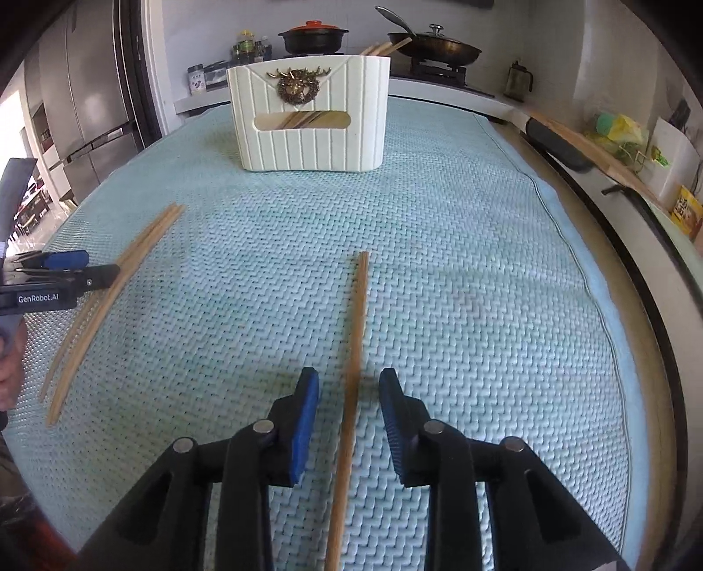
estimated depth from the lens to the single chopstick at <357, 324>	0.148 meters
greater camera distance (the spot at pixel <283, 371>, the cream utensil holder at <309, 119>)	The cream utensil holder at <309, 119>
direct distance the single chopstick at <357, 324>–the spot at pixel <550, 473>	0.118 meters
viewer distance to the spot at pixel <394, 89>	0.520 meters
